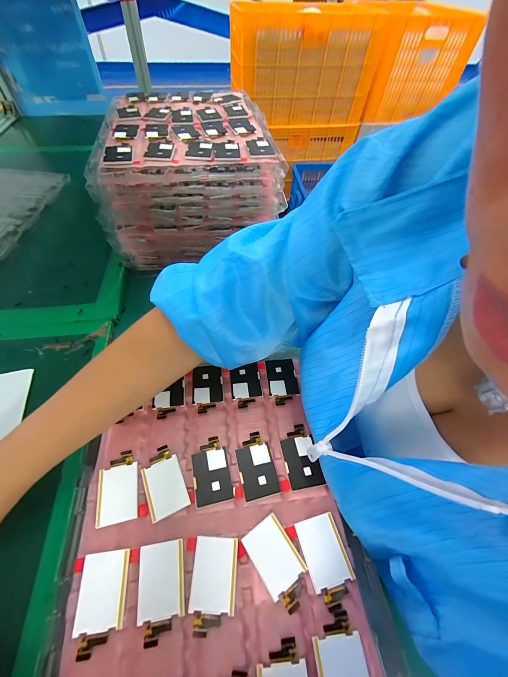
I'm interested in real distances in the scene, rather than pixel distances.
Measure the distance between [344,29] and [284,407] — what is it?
1.395 meters

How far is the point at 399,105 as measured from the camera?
3.972 ft

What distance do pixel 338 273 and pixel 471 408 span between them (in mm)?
135

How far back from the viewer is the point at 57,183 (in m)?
0.538

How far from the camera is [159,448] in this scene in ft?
0.930

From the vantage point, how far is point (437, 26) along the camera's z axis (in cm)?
97.1

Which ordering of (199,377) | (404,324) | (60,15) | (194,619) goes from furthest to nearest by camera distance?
(60,15)
(199,377)
(194,619)
(404,324)

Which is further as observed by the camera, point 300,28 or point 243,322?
point 300,28

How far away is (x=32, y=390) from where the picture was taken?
0.325 meters

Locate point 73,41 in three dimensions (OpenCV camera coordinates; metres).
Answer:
(-0.508, -0.839, 0.718)

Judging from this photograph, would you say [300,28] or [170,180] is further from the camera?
[300,28]

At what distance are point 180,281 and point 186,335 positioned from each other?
0.050 m

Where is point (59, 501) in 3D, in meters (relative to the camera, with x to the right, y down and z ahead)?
(-0.187, 0.155, 0.270)

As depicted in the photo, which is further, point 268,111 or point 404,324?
point 268,111

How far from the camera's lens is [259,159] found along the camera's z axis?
360mm

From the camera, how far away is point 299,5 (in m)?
1.243

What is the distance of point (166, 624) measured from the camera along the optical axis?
0.707ft

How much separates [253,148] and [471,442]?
0.403 m

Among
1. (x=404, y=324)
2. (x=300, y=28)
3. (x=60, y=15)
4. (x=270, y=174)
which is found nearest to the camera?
(x=404, y=324)

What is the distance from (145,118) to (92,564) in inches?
22.13

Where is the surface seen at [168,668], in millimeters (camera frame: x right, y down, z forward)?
(-60, 229, 206)

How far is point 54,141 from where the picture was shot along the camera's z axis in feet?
2.944

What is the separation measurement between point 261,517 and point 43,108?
4.065 feet
